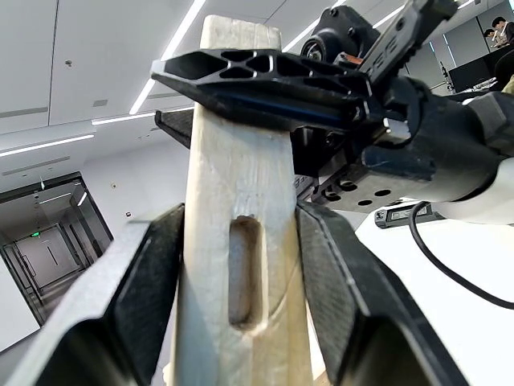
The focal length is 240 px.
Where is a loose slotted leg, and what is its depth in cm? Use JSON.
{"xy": [240, 162], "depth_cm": 8.8}
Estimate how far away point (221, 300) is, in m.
0.071
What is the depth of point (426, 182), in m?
0.091
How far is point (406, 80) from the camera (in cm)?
9.8
